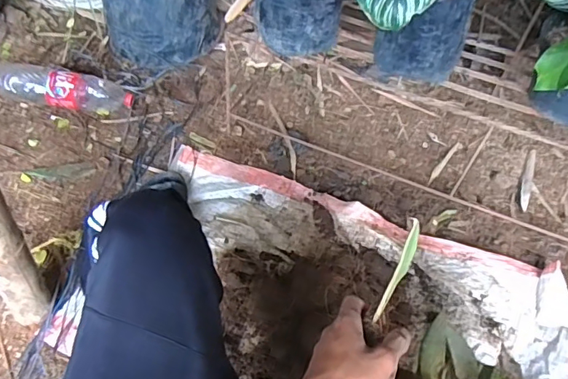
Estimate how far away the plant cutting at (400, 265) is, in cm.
46.9
